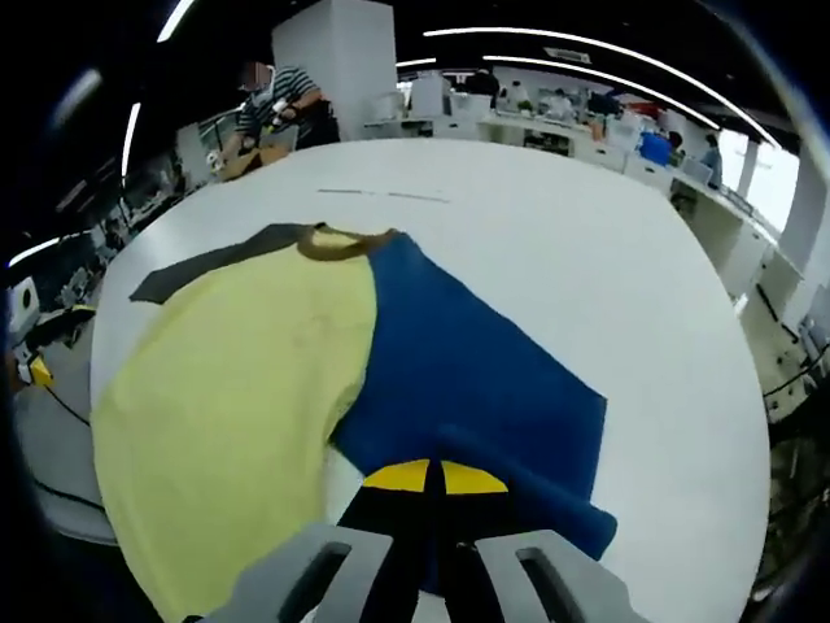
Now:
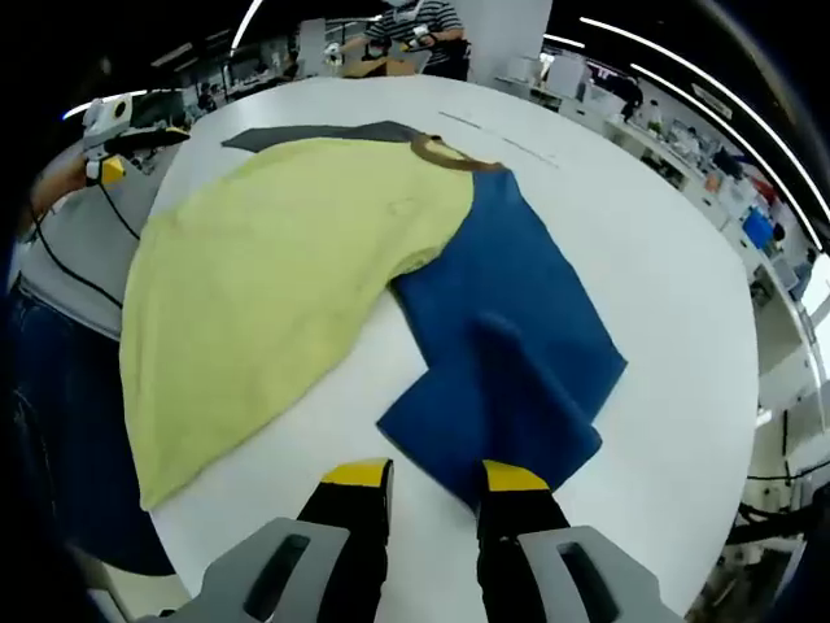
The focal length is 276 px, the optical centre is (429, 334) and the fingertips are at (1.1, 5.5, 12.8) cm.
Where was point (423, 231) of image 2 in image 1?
[340, 358]
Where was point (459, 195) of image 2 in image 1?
[361, 290]
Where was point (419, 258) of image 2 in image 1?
[347, 400]
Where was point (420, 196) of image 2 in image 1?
[324, 310]
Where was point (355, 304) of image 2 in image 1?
[304, 486]
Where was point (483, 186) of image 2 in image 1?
[381, 267]
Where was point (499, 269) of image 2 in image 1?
[437, 365]
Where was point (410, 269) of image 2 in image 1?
[343, 413]
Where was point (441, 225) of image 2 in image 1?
[355, 343]
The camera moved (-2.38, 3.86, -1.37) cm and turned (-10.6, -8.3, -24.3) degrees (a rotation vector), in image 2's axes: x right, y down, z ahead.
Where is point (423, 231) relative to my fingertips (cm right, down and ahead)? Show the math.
In image 1: (340, 358)
Lens distortion: too large to triangulate
Depth by eye ≈ 18.4 cm
Right of the camera ≈ -0.4 cm
Down from the camera ≈ -7.2 cm
From the fingertips = (right, down, depth) - fingertips = (-0.4, -7.2, 18.4) - (1.1, 5.5, 12.8) = (-1.5, -12.7, 5.6) cm
Between the fingers? no
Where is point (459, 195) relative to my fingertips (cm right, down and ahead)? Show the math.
In image 1: (361, 290)
Lens distortion: too large to triangulate
Depth by eye ≈ 22.0 cm
Right of the camera ≈ 2.7 cm
Down from the camera ≈ -12.3 cm
From the fingertips = (right, down, depth) - fingertips = (2.7, -12.3, 22.0) - (1.1, 5.5, 12.8) = (1.6, -17.8, 9.2) cm
Between the fingers? no
